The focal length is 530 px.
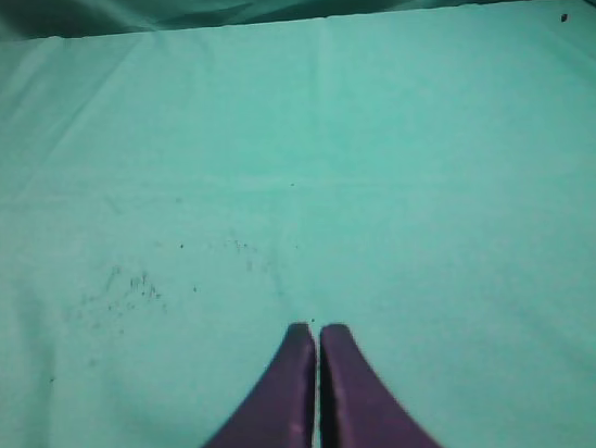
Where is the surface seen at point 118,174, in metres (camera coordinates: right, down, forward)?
(-0.147, -0.041, 0.443)

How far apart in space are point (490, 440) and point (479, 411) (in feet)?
0.046

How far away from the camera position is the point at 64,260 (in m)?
0.370

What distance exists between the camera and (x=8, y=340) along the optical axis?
32.2 centimetres

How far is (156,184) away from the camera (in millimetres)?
425

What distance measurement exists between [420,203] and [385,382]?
0.140 meters

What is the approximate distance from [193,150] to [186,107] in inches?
3.26

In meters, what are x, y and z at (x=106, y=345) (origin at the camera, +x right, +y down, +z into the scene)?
(-0.107, 0.068, 0.309)

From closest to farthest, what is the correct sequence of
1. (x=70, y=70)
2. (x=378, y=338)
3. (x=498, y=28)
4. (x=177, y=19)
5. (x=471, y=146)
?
(x=378, y=338)
(x=471, y=146)
(x=498, y=28)
(x=70, y=70)
(x=177, y=19)

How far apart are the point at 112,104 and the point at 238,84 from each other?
12.8 centimetres

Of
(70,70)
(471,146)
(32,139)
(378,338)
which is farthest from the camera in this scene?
(70,70)

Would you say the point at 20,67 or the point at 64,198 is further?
the point at 20,67

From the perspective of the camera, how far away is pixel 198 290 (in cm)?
33.1

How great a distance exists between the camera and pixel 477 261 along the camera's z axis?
31.8 centimetres

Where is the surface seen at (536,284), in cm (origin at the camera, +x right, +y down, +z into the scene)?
(13.5, 3.4, 29.9)

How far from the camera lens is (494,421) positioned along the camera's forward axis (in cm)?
24.4

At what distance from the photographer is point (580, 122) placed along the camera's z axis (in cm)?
41.2

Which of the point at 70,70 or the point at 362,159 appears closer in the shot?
the point at 362,159

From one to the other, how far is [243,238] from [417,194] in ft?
0.411

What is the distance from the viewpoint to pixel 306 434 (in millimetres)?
77

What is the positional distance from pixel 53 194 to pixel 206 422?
0.838ft

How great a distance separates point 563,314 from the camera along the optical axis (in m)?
0.281

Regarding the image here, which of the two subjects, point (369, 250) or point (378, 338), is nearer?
point (378, 338)
